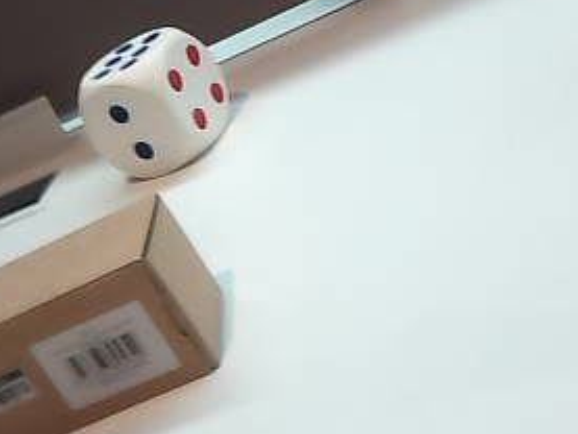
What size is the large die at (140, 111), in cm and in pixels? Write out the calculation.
Actual size ≈ 10.8 cm
Edges: (92, 144), (215, 62)
Size in pixels = √((215 - 92)² + (144 - 62)²) = 148 px
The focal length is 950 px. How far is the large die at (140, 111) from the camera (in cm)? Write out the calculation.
Distance = focal length · actual size / size in pixels = 950 · 10.8 / 148 = 69.3 cm
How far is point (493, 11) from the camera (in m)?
0.62
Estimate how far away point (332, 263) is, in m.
0.46
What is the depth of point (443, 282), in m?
0.41
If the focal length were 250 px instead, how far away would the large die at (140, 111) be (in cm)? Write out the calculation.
Distance = focal length · actual size / size in pixels = 250 · 10.8 / 148 = 18.2 cm
